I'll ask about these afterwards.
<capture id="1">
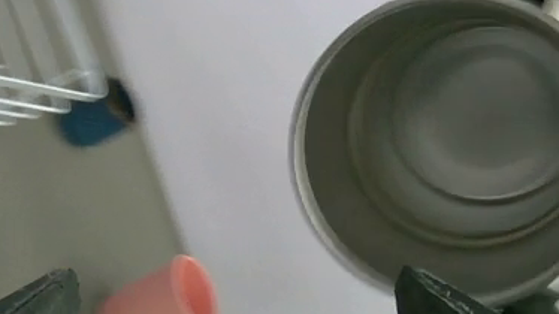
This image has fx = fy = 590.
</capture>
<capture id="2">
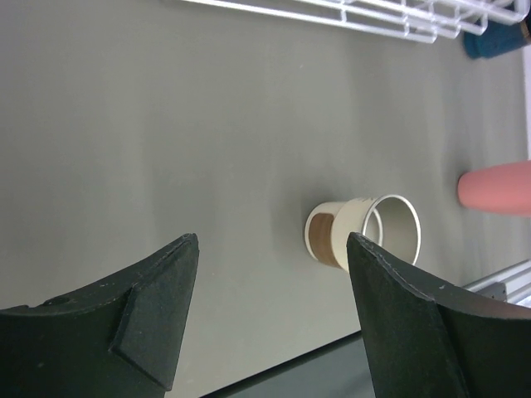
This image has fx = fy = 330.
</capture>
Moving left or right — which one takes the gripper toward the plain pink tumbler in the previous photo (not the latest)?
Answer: left
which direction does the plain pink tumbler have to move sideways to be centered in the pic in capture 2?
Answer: left
